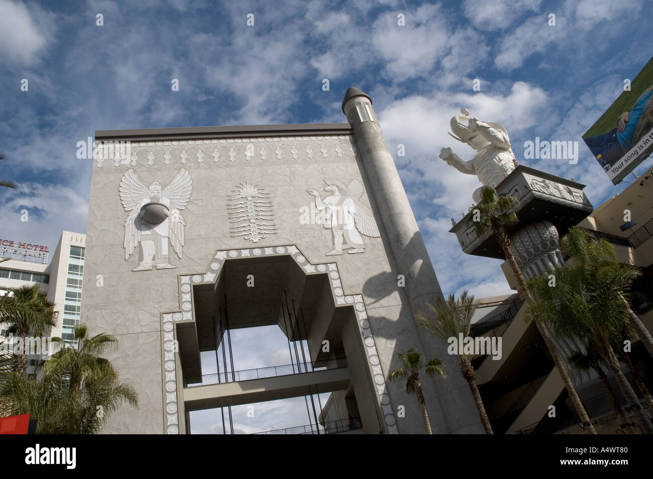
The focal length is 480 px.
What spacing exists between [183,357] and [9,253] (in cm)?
4815

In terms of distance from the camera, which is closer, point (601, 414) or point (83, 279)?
point (601, 414)

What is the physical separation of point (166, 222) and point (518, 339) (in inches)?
670

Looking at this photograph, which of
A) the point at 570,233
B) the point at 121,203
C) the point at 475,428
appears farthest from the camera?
the point at 121,203

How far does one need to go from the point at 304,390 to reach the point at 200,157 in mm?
13226

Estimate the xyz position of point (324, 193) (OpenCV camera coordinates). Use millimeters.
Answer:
(-118, -2435, 25016)

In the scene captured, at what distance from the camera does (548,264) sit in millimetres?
19812

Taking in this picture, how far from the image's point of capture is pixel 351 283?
877 inches

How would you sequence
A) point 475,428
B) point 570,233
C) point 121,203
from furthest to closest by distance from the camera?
1. point 121,203
2. point 475,428
3. point 570,233

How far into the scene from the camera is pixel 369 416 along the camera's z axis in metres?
21.1

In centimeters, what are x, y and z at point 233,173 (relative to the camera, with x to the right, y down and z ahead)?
(-485, -343, 2495)

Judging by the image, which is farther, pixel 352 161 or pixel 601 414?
pixel 352 161

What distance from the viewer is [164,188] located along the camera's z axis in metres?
23.9

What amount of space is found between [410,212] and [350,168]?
4217 millimetres

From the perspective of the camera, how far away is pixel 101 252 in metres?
21.7

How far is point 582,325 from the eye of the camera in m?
13.8

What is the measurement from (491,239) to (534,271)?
7.70 ft

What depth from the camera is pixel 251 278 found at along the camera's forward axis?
24.2m

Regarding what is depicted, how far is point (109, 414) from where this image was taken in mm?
15984

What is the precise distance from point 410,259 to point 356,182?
5.53m

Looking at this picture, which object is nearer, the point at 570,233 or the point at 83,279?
the point at 570,233

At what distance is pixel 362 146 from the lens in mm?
27141

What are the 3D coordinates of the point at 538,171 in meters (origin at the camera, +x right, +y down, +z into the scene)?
(9.11, -2.93, 20.53)
